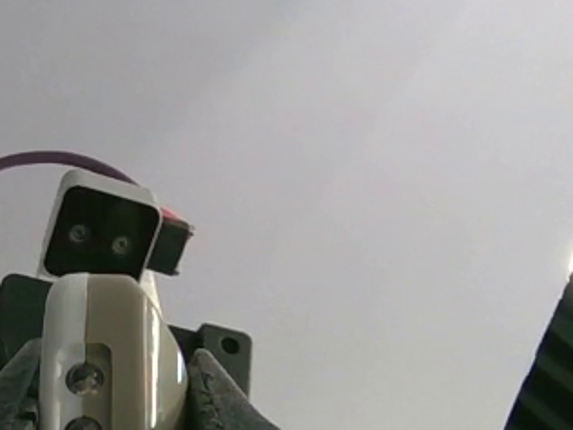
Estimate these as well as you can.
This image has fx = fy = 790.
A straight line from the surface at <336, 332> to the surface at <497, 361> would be 21.2 centimetres long.
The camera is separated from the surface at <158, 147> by 73.5 centimetres.
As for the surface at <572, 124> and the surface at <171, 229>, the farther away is the surface at <572, 124>.
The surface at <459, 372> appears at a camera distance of 95.6 centimetres.
